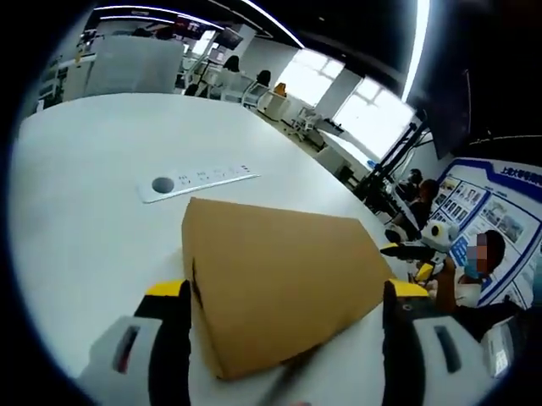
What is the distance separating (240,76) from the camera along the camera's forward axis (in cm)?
227.1

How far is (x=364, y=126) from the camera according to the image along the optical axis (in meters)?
3.965

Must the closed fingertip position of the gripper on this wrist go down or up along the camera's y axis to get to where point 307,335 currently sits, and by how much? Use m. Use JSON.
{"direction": "down", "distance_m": 0.051}

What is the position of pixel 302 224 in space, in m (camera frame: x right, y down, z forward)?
(0.023, 0.022, 0.216)

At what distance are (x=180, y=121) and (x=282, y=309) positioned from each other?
1.787ft

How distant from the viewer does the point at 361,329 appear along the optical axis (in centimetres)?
24.6

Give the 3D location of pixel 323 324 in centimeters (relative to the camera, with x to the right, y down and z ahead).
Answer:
(3.4, 10.2, 12.6)

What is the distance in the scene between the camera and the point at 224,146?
446 millimetres

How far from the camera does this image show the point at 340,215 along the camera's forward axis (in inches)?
20.85

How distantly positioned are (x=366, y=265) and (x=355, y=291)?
0.062 meters

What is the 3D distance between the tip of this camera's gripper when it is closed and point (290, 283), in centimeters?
2.6

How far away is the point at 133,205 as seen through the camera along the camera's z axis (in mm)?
189

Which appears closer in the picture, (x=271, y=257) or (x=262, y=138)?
(x=271, y=257)

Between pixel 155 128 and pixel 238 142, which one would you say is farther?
pixel 238 142

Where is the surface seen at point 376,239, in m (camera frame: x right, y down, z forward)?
(0.333, 0.121, 0.571)

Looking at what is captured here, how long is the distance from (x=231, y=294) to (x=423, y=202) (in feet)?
6.972

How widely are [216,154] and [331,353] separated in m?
0.467

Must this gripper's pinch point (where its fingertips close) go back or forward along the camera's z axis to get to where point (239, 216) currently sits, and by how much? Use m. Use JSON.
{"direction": "forward", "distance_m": 0.046}

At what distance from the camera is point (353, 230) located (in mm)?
278

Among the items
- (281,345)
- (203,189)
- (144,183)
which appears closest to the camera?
(281,345)

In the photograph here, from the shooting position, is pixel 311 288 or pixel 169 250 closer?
pixel 311 288

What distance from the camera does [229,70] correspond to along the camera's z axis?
203.3 centimetres

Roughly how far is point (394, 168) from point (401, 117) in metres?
4.201

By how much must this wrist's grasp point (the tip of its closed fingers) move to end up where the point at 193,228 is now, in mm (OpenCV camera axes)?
(-71, -32, 6)

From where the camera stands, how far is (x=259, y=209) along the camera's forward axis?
0.195 meters

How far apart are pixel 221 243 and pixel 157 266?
11.0 centimetres

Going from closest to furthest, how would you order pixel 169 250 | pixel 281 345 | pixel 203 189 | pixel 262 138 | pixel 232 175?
1. pixel 281 345
2. pixel 169 250
3. pixel 203 189
4. pixel 232 175
5. pixel 262 138
